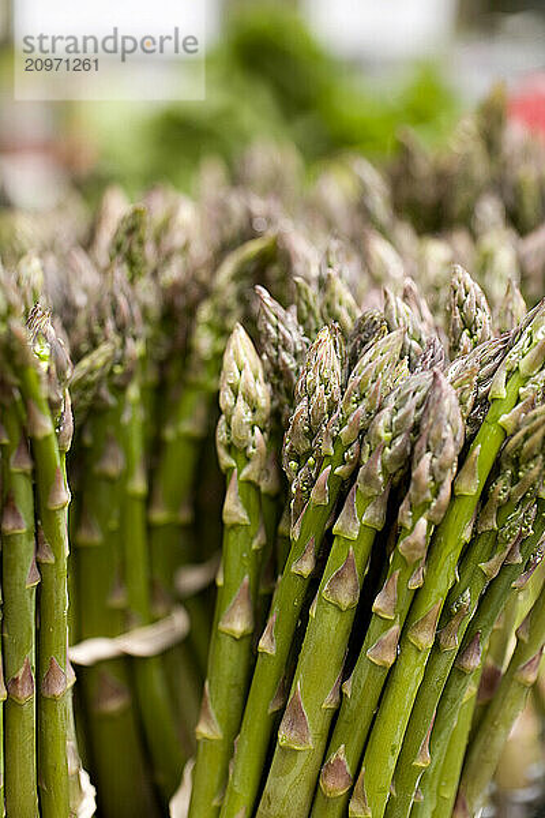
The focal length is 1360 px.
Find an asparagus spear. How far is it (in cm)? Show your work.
Location: (138, 582)
Edge pixels: (130, 329), (166, 799)
Size in the image = sqrt((166 - 130)^2 + (799 - 329)^2) = 471 px
Actual size: about 15.0 cm
Depth = focal length * actual size / size in the image = 1360 * 15.0 / 471 = 43.3 cm
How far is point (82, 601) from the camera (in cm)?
42.8
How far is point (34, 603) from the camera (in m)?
0.353
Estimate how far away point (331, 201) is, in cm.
55.1
